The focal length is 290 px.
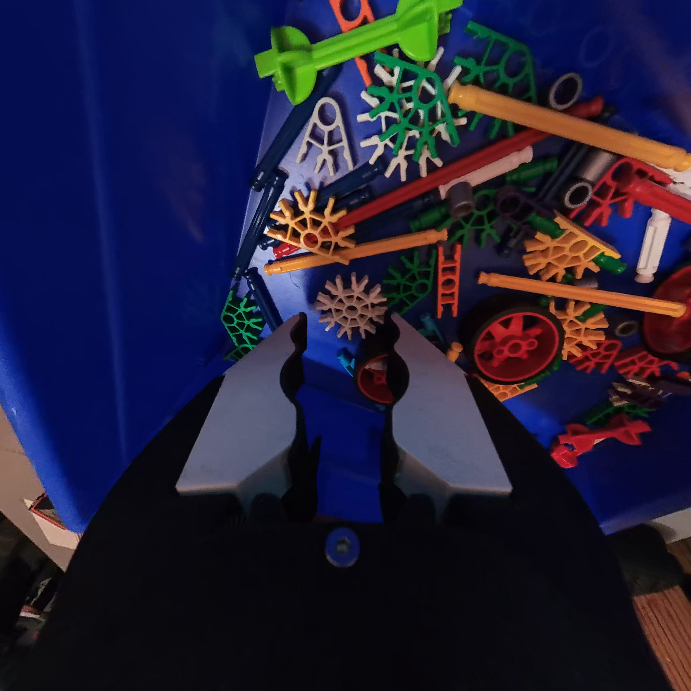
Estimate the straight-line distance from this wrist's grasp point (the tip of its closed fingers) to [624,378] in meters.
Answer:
0.169

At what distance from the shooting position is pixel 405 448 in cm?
6.9

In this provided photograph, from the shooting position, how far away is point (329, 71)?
0.097 m

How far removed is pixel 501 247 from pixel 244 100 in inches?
4.51

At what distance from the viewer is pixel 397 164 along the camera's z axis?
115mm

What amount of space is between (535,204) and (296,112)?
94mm

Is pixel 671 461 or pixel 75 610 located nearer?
pixel 75 610

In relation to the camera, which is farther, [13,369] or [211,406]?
[211,406]

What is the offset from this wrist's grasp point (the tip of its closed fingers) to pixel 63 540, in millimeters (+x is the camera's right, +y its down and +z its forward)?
(-466, 337, 327)

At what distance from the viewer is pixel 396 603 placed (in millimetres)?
43

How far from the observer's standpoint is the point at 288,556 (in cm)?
4.8

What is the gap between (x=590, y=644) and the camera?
4.0cm

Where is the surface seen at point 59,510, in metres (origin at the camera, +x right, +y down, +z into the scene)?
(-0.100, 0.057, 0.101)

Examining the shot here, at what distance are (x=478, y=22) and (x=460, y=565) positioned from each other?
14.3cm

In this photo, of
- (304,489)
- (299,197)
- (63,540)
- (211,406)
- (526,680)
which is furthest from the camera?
(63,540)

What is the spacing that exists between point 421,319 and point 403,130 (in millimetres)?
81

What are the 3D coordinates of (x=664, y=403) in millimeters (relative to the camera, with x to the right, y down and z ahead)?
(191, 35, 174)

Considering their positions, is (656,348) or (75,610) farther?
(656,348)

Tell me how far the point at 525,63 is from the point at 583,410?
192mm

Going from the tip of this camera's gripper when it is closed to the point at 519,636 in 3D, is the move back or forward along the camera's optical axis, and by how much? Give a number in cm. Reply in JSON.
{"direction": "back", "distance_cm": 11.2}

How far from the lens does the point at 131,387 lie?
0.103 m

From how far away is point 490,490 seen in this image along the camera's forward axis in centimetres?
6.1

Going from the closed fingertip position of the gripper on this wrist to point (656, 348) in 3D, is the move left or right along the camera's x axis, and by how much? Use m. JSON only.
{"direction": "right", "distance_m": 0.137}

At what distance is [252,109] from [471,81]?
2.90 inches

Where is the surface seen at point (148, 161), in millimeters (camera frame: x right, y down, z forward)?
(-46, -43, 68)

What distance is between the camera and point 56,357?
67 mm

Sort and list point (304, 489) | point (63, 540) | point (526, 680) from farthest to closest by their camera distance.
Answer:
point (63, 540) → point (304, 489) → point (526, 680)
